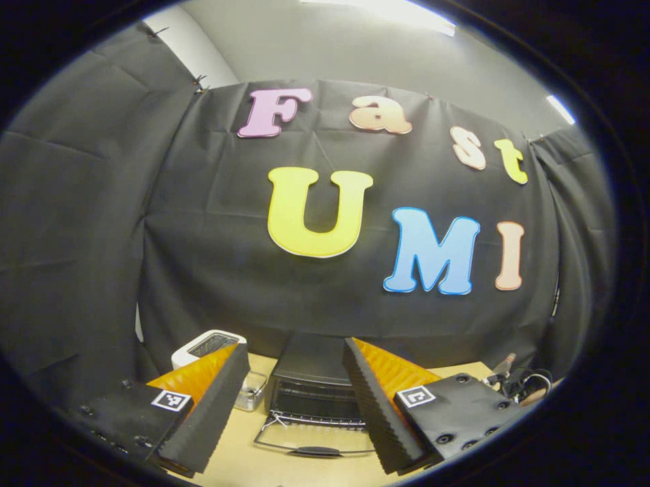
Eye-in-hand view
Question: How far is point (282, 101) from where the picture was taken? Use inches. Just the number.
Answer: 30.1

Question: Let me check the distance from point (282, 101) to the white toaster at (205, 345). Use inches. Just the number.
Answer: 43.1

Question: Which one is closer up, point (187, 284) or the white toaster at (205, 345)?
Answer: white toaster at (205, 345)

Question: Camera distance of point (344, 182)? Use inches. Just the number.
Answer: 27.5

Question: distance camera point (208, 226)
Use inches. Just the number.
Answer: 27.2

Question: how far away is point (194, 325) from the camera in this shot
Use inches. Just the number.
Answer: 27.9

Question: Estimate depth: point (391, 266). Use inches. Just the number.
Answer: 26.9

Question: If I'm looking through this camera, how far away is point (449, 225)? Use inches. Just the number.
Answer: 27.4

